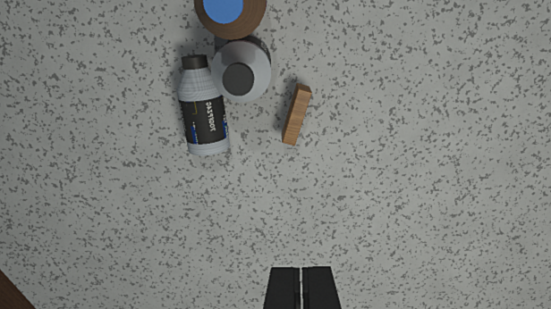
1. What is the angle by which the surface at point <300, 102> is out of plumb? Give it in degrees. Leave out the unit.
89
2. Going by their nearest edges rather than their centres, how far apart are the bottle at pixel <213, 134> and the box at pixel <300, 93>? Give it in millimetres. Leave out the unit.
68
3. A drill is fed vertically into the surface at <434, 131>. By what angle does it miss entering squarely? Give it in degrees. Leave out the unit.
0
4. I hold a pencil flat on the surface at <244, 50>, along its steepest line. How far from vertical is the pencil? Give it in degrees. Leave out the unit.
35
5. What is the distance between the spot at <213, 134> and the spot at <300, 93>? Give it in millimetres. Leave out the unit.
118
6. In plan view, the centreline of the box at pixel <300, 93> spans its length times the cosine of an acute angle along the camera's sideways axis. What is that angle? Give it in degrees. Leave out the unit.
74
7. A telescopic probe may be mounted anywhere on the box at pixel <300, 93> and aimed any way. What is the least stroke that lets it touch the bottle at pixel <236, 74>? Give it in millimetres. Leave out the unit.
39
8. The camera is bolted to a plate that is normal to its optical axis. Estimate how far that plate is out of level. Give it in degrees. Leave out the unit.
22
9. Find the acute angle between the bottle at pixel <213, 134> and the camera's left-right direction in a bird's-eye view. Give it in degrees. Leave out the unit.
85
